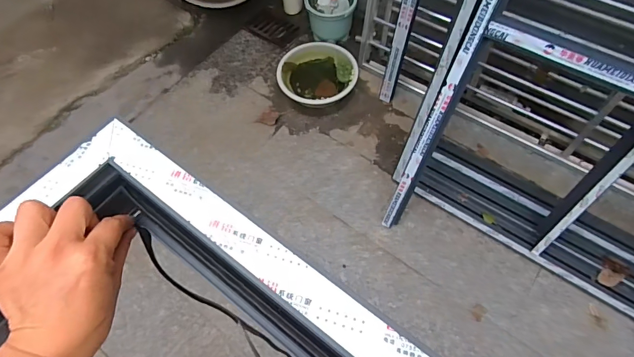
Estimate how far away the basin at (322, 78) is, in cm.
184.1
